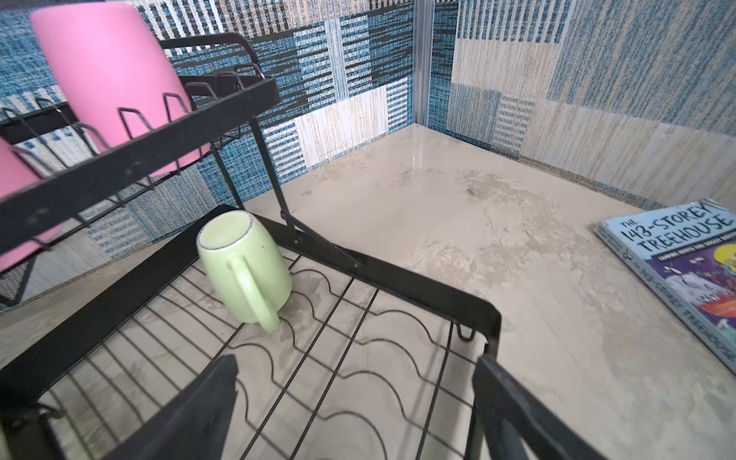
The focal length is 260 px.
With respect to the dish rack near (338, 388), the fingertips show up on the right side of the frame.
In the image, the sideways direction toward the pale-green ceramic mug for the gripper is left.
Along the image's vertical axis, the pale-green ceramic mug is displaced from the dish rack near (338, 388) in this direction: up.
